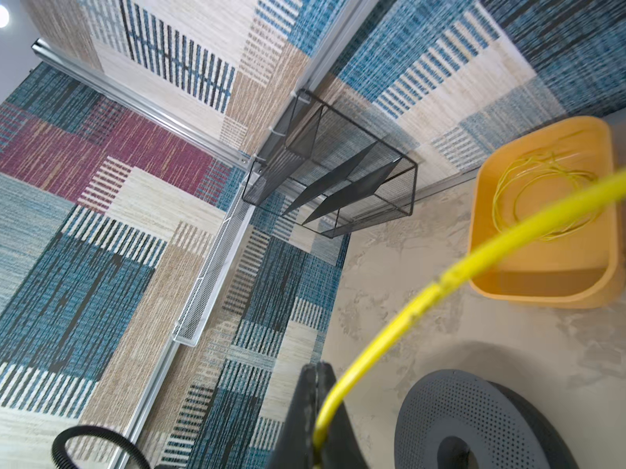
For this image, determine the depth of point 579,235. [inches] 13.8 in
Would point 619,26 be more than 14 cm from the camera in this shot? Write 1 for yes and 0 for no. 1
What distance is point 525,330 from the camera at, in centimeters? 36.5 cm
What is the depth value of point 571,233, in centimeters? 35.9 cm
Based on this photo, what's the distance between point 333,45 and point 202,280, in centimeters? 57.9 cm
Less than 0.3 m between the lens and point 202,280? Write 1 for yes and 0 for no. 0
